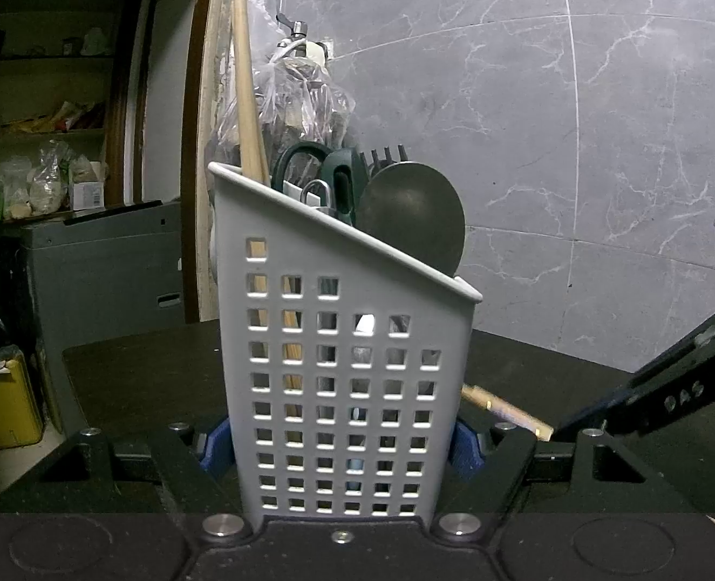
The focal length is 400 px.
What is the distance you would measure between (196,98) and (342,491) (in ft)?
2.78

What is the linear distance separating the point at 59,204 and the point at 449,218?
1.97 meters

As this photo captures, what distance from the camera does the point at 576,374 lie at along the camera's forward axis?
0.40 m

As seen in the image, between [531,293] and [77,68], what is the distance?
2069mm

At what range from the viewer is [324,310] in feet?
0.33

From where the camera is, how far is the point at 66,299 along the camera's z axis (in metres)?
0.86

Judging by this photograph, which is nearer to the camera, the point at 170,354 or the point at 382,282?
the point at 382,282

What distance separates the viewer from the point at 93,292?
91.7 cm

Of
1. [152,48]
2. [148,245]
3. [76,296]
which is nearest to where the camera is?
[76,296]

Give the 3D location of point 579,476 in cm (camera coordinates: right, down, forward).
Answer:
(4.6, 3.7, 6.6)

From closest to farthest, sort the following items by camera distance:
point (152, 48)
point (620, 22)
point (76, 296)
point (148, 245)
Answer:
1. point (620, 22)
2. point (76, 296)
3. point (148, 245)
4. point (152, 48)

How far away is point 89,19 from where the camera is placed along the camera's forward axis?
131.5cm

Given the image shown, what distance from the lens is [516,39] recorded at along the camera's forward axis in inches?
17.11

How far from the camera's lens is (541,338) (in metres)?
0.48

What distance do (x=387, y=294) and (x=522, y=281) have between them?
445 mm

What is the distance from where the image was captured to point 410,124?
0.58 m

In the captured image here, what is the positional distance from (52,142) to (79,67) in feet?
1.28

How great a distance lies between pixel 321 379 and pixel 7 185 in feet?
6.53

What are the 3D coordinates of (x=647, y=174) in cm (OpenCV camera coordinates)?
(33.2, -13.7, 36.0)

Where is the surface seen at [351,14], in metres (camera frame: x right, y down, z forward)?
(-0.007, -0.507, 0.615)

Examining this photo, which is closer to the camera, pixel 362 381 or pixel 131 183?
pixel 362 381

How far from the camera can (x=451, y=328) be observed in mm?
105

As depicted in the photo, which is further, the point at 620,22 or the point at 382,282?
the point at 620,22
